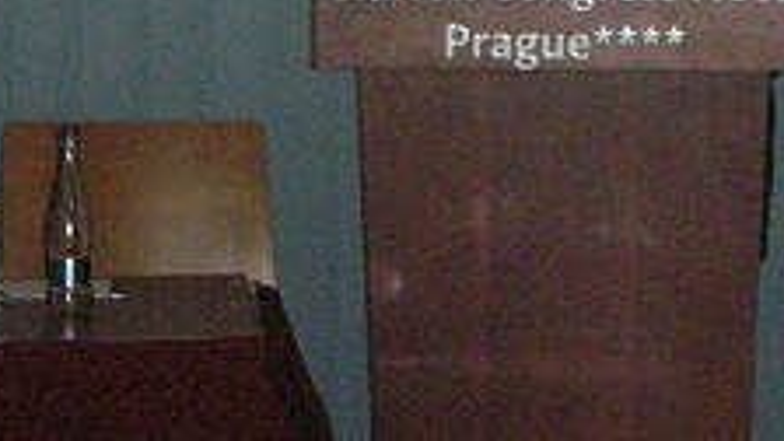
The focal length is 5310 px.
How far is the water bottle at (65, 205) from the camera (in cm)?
628.0
